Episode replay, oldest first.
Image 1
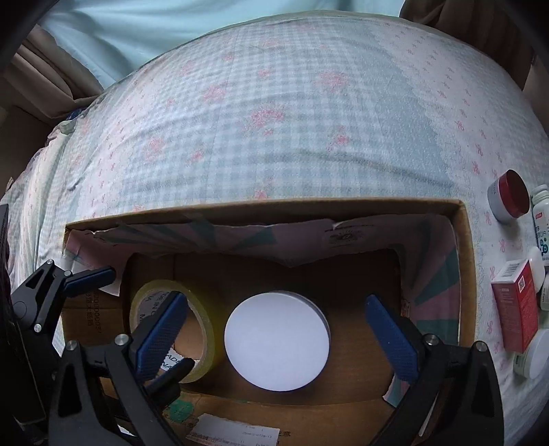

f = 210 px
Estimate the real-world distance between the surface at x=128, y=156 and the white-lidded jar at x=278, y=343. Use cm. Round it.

35 centimetres

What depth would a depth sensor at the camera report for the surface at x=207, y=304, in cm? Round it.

16 centimetres

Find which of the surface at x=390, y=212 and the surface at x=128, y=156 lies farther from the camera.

the surface at x=128, y=156

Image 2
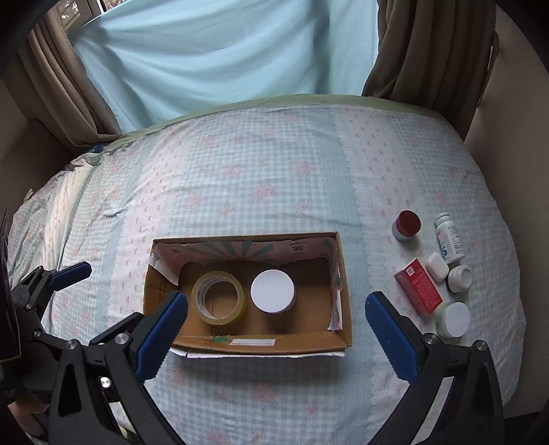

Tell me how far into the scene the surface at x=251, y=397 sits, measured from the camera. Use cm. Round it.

29 centimetres

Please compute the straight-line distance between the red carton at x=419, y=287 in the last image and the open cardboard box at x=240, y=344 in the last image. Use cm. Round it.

31 centimetres

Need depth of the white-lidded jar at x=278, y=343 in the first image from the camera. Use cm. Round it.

12 centimetres

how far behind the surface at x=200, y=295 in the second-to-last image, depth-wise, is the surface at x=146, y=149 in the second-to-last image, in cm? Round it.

9 centimetres

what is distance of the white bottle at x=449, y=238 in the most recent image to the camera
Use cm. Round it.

32 centimetres

